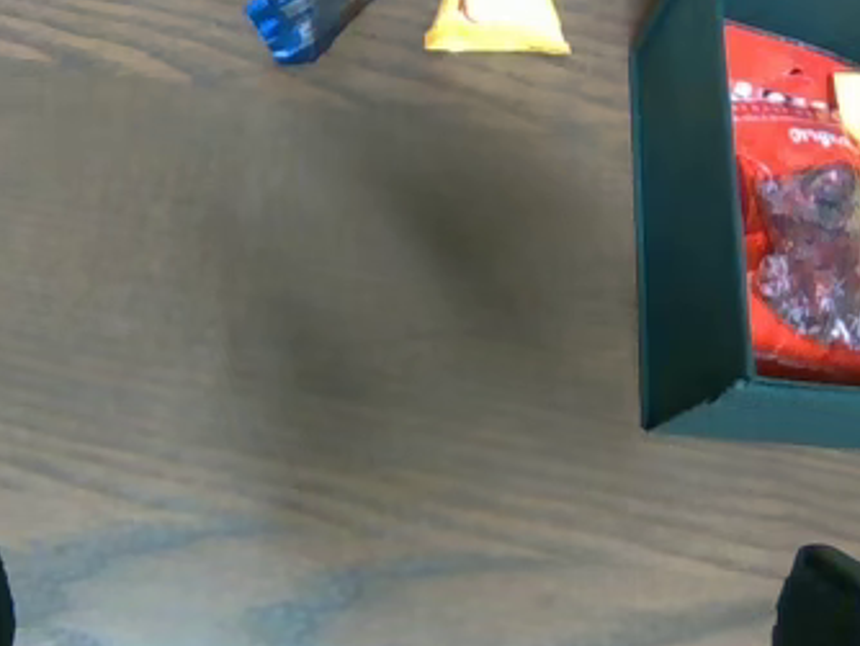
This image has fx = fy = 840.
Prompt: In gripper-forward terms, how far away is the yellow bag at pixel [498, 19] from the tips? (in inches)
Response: Estimated 12.2 inches.

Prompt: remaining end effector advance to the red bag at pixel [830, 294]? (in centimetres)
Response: Looks like 21.0 centimetres.

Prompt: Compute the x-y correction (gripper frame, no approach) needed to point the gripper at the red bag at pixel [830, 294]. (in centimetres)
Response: In the gripper's frame, pointing the fingers straight at the red bag at pixel [830, 294] calls for a shift of 16.6 centimetres to the right and 6.5 centimetres down.

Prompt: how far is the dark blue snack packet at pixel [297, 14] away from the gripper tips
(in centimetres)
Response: About 30.1 centimetres from the dark blue snack packet at pixel [297, 14].

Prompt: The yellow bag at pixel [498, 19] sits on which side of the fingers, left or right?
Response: Pretty sure it's right.

